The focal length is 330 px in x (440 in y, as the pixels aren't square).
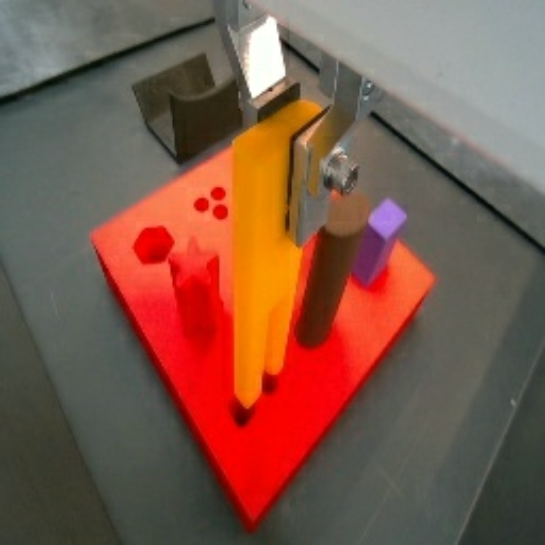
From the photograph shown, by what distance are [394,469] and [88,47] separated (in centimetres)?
58.7

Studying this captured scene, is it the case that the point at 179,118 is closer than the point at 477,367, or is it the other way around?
the point at 477,367

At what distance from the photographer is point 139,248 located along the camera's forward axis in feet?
1.021

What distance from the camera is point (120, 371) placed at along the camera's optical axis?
0.297 meters

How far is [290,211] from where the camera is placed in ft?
0.441

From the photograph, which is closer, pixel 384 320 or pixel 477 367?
pixel 384 320

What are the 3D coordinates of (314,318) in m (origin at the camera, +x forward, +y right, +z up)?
(0.240, 0.034, -0.023)

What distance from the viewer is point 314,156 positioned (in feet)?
0.381

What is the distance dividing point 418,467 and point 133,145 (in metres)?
0.427

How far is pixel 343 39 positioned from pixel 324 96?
0.493m

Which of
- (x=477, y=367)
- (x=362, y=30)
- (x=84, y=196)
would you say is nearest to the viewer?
(x=362, y=30)

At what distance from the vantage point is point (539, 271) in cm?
39.5

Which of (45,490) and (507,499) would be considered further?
(507,499)

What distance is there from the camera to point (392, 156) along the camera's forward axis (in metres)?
0.477

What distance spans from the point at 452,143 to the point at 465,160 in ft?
0.084

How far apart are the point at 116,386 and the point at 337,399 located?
0.189 m

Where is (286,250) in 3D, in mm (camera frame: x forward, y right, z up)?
(155, 9, 9)

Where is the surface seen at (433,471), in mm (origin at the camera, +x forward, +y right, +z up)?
(278, 141, -124)

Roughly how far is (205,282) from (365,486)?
0.179 meters

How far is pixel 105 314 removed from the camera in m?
0.322

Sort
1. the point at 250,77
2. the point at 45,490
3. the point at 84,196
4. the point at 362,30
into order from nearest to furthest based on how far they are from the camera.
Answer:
the point at 362,30, the point at 250,77, the point at 45,490, the point at 84,196

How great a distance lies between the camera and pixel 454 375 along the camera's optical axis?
321 mm

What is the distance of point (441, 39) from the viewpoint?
0.206ft
